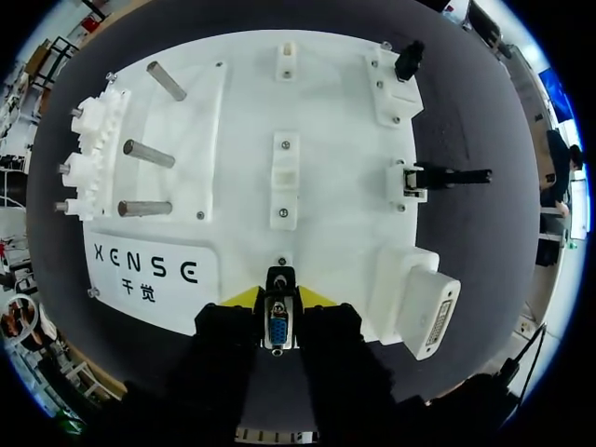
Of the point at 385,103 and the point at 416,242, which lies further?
the point at 416,242

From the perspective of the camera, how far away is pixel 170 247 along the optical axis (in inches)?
4.61

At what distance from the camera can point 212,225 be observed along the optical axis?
0.118 meters

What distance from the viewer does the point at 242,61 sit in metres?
0.112

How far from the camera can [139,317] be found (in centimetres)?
12.1

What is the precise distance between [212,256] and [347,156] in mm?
107

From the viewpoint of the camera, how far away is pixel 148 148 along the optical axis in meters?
0.081

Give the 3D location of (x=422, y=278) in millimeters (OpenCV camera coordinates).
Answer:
(68, 31, 79)

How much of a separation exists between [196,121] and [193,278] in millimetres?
105

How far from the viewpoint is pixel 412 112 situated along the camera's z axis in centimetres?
10.2

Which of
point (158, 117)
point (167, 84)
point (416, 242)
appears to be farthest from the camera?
point (416, 242)

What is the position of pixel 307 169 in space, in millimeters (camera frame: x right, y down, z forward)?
(13, -30, 117)

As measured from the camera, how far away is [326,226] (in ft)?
0.391

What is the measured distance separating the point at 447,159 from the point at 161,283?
25.4 centimetres

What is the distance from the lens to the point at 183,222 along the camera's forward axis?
11.2 cm

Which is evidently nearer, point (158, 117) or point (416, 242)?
point (158, 117)

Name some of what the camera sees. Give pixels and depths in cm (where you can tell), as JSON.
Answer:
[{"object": "white gear block", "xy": [94, 158]}, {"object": "matching white socket block", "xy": [428, 318], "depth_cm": 6.6}, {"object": "black cable plug", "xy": [452, 176]}, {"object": "multi-pin plug", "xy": [277, 324], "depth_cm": 8.2}]

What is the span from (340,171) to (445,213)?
0.105m
